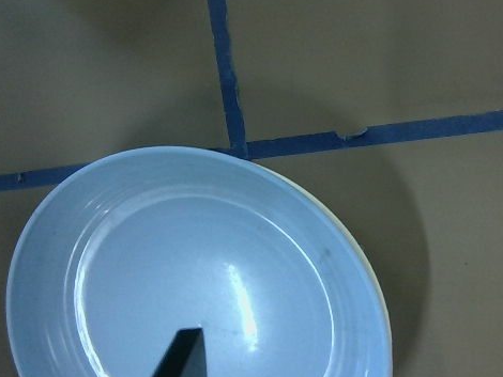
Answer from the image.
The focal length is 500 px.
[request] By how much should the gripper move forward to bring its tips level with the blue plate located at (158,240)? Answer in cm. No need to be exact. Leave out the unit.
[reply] 12
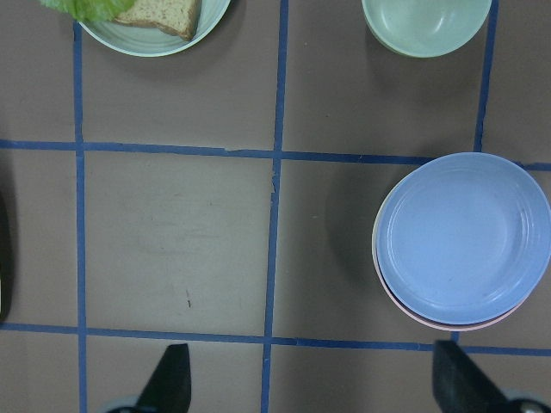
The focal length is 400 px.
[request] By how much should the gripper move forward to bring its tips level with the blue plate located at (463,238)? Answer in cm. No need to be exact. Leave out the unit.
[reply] 33
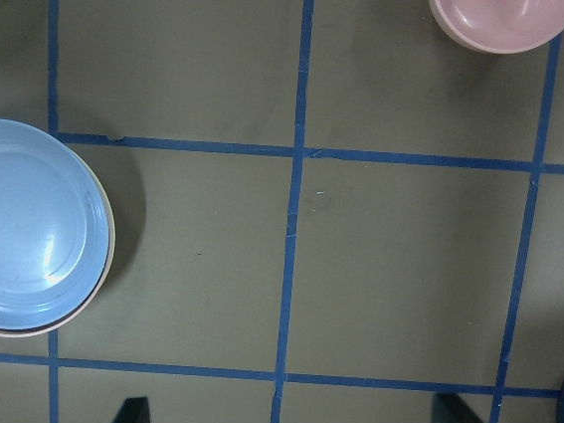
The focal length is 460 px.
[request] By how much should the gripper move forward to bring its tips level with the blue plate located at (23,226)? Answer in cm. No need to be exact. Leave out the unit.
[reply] 32
